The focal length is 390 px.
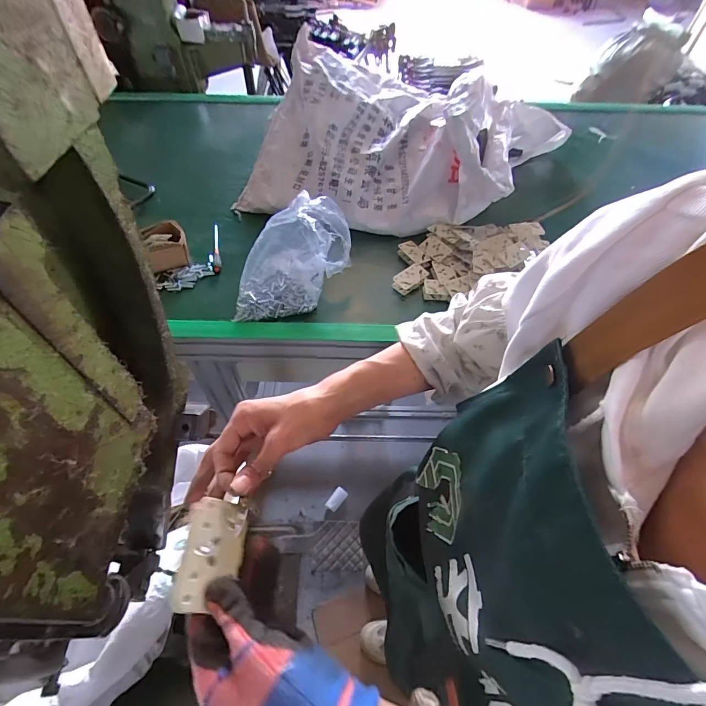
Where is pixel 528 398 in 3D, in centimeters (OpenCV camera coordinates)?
(11.1, 2.9, 24.5)

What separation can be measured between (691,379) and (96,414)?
0.260 metres

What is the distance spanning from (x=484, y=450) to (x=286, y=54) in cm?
250.6

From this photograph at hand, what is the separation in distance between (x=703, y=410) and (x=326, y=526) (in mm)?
1144

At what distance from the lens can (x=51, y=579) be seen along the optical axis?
0.137m

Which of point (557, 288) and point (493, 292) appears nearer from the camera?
point (557, 288)

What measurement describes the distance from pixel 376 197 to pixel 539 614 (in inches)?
34.75

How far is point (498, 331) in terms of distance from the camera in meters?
0.360

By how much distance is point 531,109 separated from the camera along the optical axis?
1.115 meters

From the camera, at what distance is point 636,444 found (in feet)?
0.622

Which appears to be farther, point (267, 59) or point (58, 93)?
point (267, 59)

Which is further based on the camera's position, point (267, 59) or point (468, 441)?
point (267, 59)

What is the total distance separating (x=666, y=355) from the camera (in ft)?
0.605

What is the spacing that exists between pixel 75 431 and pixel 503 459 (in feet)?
0.764

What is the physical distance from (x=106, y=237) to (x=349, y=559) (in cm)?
116.3

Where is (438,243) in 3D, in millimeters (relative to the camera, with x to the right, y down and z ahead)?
(192, -248, 874)

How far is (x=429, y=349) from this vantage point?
400 millimetres

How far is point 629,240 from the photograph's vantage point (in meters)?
0.204

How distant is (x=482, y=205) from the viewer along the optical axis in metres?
0.929

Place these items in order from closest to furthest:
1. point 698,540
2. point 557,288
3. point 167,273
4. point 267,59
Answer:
1. point 698,540
2. point 557,288
3. point 167,273
4. point 267,59

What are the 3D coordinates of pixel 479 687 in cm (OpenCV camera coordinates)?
(9.0, 23.9, 27.6)

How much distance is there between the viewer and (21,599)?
0.411 feet

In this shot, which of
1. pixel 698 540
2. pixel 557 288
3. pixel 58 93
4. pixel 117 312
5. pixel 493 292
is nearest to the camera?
pixel 58 93
